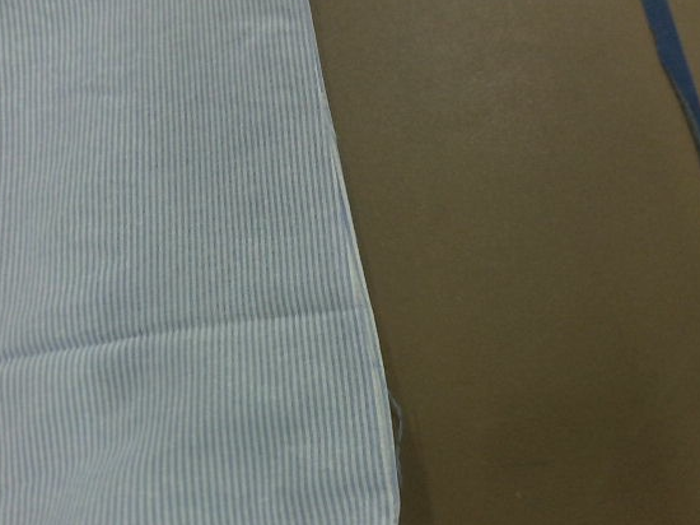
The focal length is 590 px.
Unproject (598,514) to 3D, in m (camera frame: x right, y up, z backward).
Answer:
(0.080, -0.080, -0.186)

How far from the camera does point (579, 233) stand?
0.702 feet

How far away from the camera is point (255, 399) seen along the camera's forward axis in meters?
0.208

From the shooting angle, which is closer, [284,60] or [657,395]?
[657,395]

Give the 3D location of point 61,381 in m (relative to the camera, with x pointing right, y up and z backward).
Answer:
(-0.108, -0.044, -0.220)

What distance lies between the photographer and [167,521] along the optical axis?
7.75 inches

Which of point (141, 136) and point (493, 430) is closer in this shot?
point (493, 430)

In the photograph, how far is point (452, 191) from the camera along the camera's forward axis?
0.738 feet

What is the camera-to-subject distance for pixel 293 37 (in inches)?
10.03

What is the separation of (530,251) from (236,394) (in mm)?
118

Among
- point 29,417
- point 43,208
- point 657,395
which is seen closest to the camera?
point 657,395

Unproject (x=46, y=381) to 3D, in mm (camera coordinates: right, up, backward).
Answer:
(-114, -45, -220)

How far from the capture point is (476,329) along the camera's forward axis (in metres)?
0.209

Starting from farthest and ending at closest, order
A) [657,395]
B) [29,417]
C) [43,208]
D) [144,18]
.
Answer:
[144,18], [43,208], [29,417], [657,395]

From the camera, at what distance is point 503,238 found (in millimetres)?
217

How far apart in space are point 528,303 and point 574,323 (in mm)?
17

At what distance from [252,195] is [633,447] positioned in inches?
6.44

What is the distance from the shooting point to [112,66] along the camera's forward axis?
0.261 m

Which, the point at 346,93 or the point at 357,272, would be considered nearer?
the point at 357,272

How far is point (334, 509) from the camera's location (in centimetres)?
19.3

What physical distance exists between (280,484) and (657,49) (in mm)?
217

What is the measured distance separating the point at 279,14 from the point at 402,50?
0.058 m

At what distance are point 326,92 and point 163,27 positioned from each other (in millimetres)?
83
